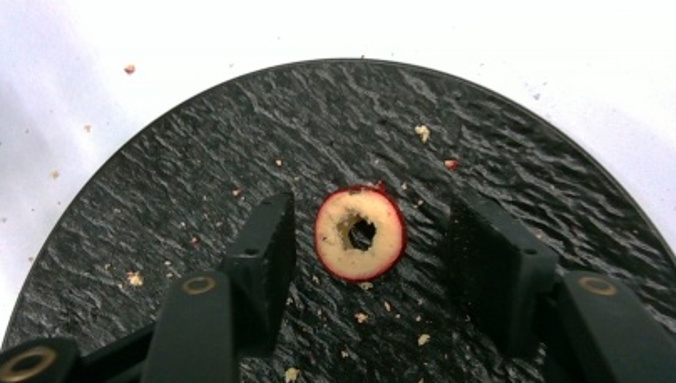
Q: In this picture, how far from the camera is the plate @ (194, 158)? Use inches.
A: 5.1 in.
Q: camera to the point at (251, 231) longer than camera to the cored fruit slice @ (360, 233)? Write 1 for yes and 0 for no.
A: 0
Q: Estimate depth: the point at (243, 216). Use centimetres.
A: The depth is 12.8 cm.
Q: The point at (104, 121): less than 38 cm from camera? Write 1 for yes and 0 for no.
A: 1
